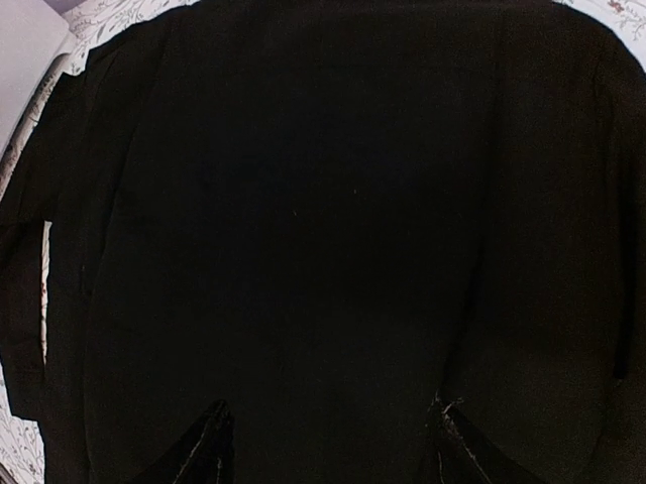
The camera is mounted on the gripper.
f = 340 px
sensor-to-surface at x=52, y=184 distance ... 26 cm.
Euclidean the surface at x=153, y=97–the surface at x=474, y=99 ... 24 cm.
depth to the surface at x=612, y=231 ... 14 cm.
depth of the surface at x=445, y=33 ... 18 cm.
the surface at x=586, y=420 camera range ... 12 cm.
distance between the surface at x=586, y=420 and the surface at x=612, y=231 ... 10 cm.
